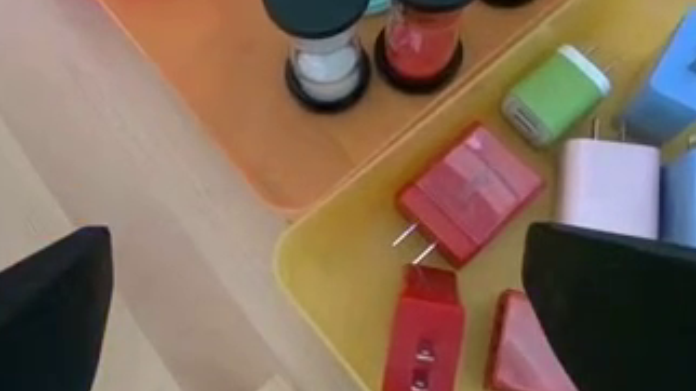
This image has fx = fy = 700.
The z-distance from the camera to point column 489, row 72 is 31 cm.
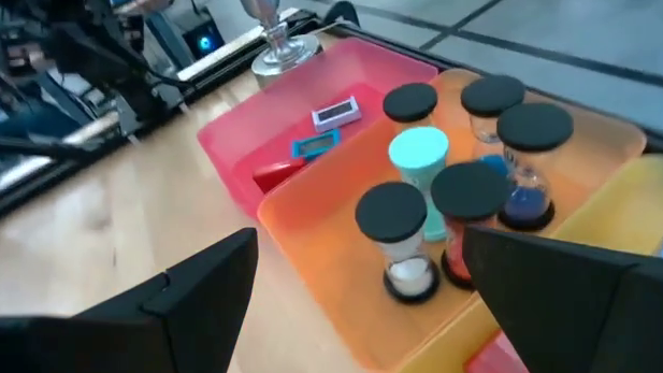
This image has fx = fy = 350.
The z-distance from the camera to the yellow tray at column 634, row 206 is 25 cm.
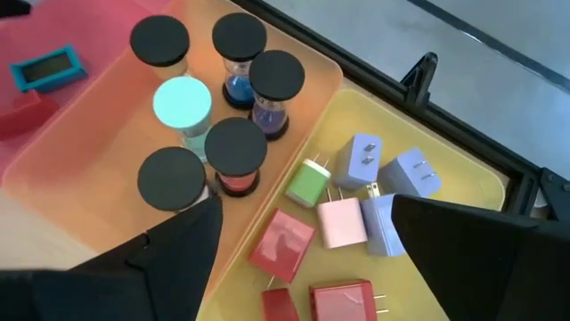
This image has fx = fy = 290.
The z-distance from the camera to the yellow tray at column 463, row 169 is 29 cm.
